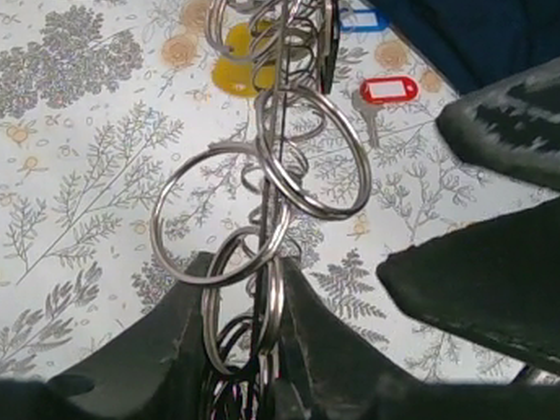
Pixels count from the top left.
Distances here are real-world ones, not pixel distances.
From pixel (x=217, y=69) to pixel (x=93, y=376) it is 18 inches.
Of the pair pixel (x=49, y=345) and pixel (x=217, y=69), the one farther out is pixel (x=217, y=69).
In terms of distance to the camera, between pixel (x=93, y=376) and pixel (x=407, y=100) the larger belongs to pixel (x=407, y=100).
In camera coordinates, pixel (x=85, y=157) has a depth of 18 inches.
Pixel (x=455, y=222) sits 19 inches from the camera.
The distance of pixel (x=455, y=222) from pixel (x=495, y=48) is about 6 inches.
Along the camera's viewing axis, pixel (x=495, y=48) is 20 inches out.
